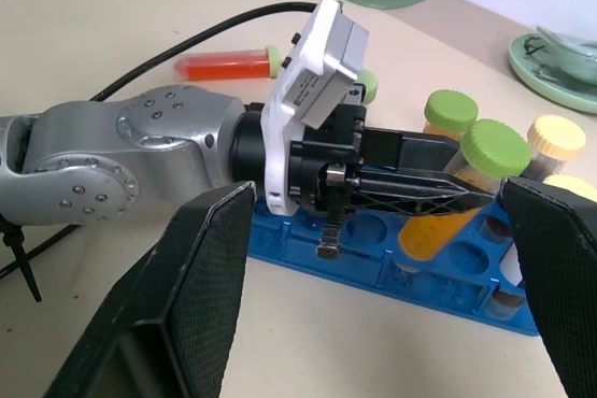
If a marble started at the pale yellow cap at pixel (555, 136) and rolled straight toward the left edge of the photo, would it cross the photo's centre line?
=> Yes
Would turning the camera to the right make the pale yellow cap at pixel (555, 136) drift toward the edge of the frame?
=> No
